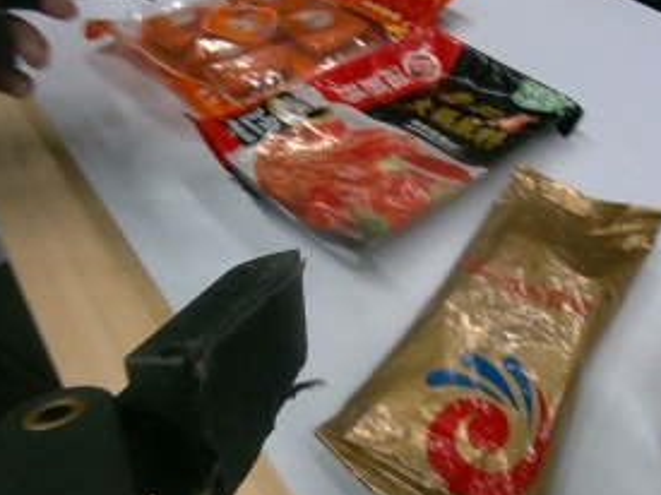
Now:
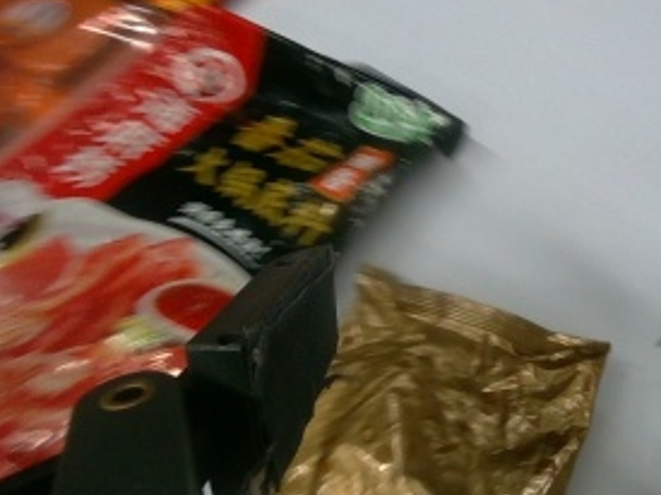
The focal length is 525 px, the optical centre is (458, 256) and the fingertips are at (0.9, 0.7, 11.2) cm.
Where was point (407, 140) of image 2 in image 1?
[549, 111]
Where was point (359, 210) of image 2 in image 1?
[519, 137]
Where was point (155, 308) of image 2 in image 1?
[399, 158]
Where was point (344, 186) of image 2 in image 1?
[511, 124]
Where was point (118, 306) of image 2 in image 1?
[376, 155]
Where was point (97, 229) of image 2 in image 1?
[358, 121]
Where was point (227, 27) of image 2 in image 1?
[438, 40]
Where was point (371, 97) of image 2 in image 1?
[528, 88]
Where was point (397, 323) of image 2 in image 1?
[535, 197]
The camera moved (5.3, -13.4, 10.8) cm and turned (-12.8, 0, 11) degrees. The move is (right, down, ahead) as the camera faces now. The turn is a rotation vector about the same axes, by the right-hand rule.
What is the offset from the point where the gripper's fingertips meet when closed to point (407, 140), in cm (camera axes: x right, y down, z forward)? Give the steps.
Same point in image 1: (549, 111)
Lens distortion: small
Corrected for the turn = (549, 111) rotated by (12.8, 0, -11) degrees = (514, -42)
Disparity in y = -42 − 140 = -182 px
Pixels from centre = -42 − 256 = -298 px
Depth = (focal length × move down − pixels from centre × move ahead) ÷ disparity = (525 × (-13.4) − (-298) × 10.8) ÷ (-182) = (-7035 − (-3218.4)) ÷ (-182) = -3816.6 ÷ (-182) = 21.0 cm
Right of the camera = (x − centre x) × depth ÷ focal length = (407 − 458) × 21.0 ÷ 525 = -2.0 cm
Down from the camera = (y − centre y) × depth ÷ focal length = (140 − 256) × 21.0 ÷ 525 = -4.6 cm
From the fingertips = (right, down, depth) − fingertips = (-2.0, -4.6, 21.0) − (0.9, 0.7, 11.2) = (-2.9, -5.3, 9.8) cm
If I closed now, would that point be between the fingertips? no
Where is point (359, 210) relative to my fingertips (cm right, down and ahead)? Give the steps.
Same point in image 1: (519, 137)
Lens distortion: small
Corrected for the turn = (519, 137) rotated by (12.8, 0, -11) degrees = (486, -5)
Disparity in y = -5 − 210 = -215 px
Pixels from centre = -5 − 256 = -261 px
Depth = (focal length × move down − pixels from centre × move ahead) ÷ disparity = (525 × (-13.4) − (-261) × 10.8) ÷ (-215) = (-7035 − (-2818.8)) ÷ (-215) = -4216.2 ÷ (-215) = 19.6 cm
Right of the camera = (x − centre x) × depth ÷ focal length = (359 − 458) × 19.6 ÷ 525 = -3.7 cm
Down from the camera = (y − centre y) × depth ÷ focal length = (210 − 256) × 19.6 ÷ 525 = -1.7 cm
From the fingertips = (right, down, depth) − fingertips = (-3.7, -1.7, 19.6) − (0.9, 0.7, 11.2) = (-4.6, -2.4, 8.4) cm
If I closed now, would that point be between the fingertips? no
